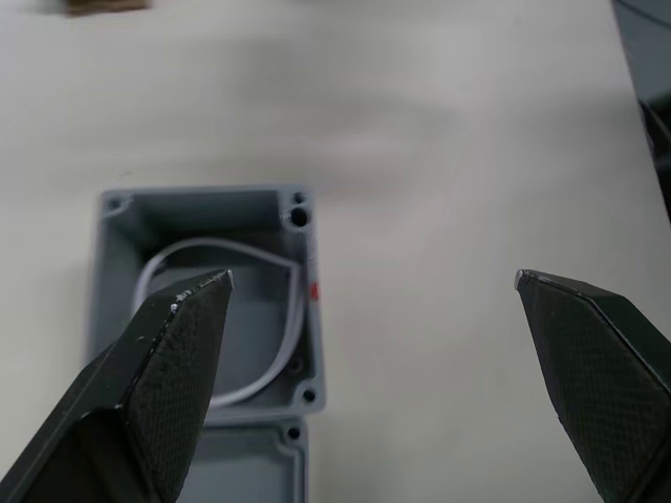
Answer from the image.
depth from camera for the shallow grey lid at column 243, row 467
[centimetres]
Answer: about 14.2 cm
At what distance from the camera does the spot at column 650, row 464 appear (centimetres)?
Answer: about 6.1 cm
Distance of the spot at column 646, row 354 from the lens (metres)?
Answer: about 0.061 m
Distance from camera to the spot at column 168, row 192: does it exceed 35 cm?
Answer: no
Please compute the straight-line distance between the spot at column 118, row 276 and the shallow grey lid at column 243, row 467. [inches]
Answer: about 3.2 in
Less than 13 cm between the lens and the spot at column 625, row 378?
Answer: yes
